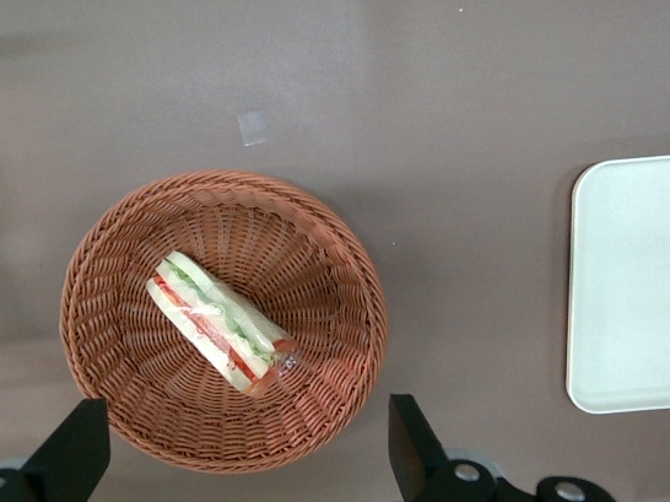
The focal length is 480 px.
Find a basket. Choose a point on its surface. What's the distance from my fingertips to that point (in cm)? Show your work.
Where the fingertips would meet: pixel (245, 381), depth ≈ 16.3 cm
Basket: pixel (118, 285), depth ≈ 46.6 cm
Forward = object depth − fingertip depth = 46.6 − 16.3 = 30.3 cm
Right of the fingertips ≈ -14.7 cm
Down from the fingertips ≈ 0.3 cm
Distance = √(forward² + right² + down²) = √(30.3² + (-14.7)² + 0.3²) = 33.7 cm
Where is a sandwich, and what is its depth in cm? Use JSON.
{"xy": [220, 320], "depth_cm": 38.7}
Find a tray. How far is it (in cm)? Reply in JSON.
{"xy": [622, 297], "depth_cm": 47.9}
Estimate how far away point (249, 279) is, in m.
0.46
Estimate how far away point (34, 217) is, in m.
0.47
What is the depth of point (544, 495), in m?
0.10
